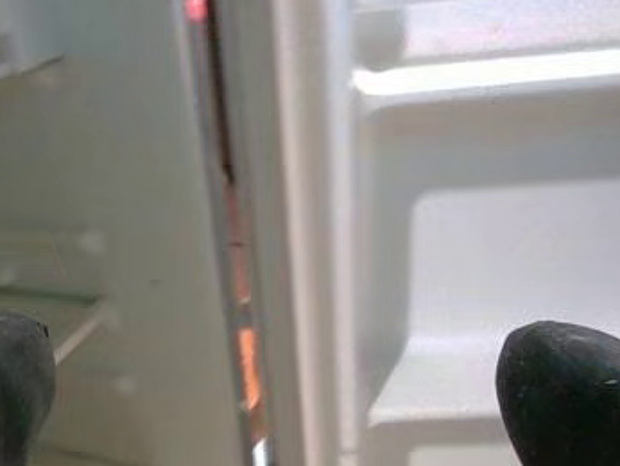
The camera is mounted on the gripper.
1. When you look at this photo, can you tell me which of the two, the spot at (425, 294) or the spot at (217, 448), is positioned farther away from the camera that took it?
The more distant is the spot at (217, 448).
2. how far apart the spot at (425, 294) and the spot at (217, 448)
Estimated: 8.2in.
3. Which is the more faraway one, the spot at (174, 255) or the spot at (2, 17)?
The spot at (174, 255) is more distant.
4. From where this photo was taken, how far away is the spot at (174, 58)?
The depth is 16.5in.
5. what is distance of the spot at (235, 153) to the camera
Depth: 17.2in.
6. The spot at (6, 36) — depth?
It's 15.2in away.
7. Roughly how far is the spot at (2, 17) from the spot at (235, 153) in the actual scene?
Close to 5.8in.
